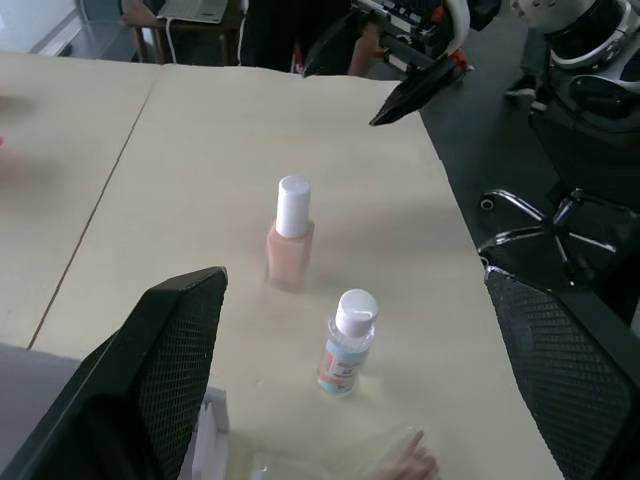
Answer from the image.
Could you tell me the width of the beige bottle at pixel column 290, row 237?
a: 3.3 cm
b: 1.6 cm
a
Looking at the white cap at pixel column 356, row 314, how wide is it?
a: 2.4 cm
b: 5.1 cm
a
how far away is the beige bottle at pixel column 290, row 237 from the laptop at pixel column 203, row 15
a: 118.4 cm
b: 193.1 cm
a
Which of the beige bottle at pixel column 290, row 237 or the laptop at pixel column 203, row 15 is the shorter distance from the camera?
a: the laptop
b: the beige bottle
b
